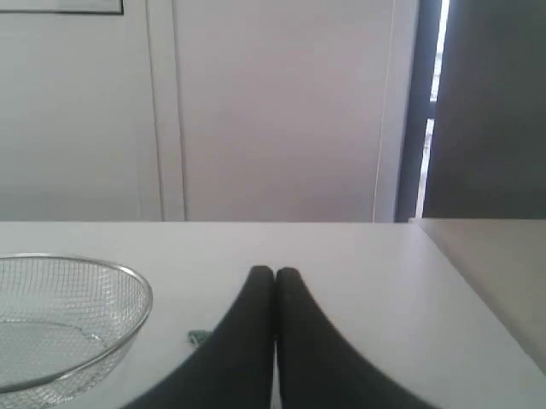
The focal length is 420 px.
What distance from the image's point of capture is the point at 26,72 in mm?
1036

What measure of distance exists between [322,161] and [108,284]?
2.342 ft

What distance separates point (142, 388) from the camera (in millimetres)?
385

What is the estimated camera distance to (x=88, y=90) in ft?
3.43

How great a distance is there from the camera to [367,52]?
1.02m

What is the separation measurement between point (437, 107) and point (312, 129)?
0.30m

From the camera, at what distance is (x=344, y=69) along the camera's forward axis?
103.0 centimetres

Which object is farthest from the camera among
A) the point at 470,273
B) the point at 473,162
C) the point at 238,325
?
the point at 473,162

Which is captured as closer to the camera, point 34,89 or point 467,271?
point 467,271

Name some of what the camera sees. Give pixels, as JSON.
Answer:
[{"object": "peeler", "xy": [198, 338]}]

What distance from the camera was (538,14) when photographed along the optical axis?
782 millimetres

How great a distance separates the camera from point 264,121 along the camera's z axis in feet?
3.50

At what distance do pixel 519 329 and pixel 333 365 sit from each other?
0.49m

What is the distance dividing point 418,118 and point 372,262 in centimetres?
57.5

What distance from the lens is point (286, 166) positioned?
110.0 cm

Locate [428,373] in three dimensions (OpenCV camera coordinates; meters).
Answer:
(0.149, 0.178, 0.403)

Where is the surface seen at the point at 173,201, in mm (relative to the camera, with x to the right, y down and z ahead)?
(-263, 41, 1124)

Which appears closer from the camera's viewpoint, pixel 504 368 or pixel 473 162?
pixel 504 368
